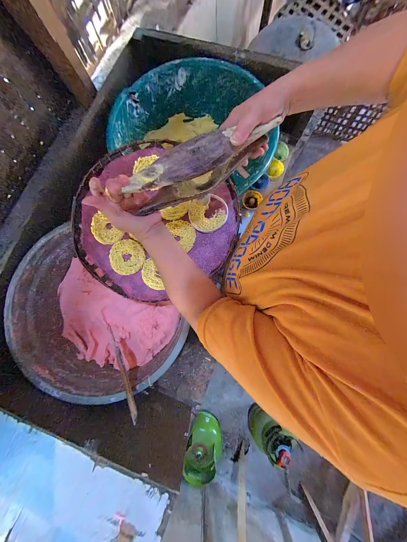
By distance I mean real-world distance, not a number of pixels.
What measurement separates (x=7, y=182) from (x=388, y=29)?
2.703 feet

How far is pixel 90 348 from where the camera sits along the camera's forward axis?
0.508 m

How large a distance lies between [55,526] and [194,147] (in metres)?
0.630

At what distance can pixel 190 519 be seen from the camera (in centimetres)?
86.9

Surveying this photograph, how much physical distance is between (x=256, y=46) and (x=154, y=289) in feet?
3.792

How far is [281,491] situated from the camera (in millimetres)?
1150

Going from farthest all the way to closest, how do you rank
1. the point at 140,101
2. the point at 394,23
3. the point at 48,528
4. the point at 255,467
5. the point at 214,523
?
the point at 255,467 → the point at 214,523 → the point at 140,101 → the point at 48,528 → the point at 394,23

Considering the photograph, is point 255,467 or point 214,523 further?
point 255,467

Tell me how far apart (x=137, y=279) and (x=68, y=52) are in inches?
22.05

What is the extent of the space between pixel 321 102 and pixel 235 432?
5.363 ft

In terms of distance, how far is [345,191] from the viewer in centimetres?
18.9

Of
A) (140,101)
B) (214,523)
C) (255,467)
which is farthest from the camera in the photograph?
(255,467)

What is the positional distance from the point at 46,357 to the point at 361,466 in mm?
571

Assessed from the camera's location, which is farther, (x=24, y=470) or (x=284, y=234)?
(x=24, y=470)

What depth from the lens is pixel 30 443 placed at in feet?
1.006

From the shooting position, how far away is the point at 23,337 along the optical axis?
412mm

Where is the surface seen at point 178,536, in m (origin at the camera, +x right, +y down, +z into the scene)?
(-0.109, 1.178, 0.801)

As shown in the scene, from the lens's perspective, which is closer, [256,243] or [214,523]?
[256,243]

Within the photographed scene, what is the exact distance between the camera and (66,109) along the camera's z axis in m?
0.512

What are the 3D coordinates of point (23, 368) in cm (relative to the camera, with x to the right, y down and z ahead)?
(-37.9, 20.6, 38.1)

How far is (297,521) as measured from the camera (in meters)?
1.040

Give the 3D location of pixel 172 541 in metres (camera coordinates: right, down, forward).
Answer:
(-0.133, 1.172, 0.782)

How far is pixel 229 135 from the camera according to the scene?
0.266 metres
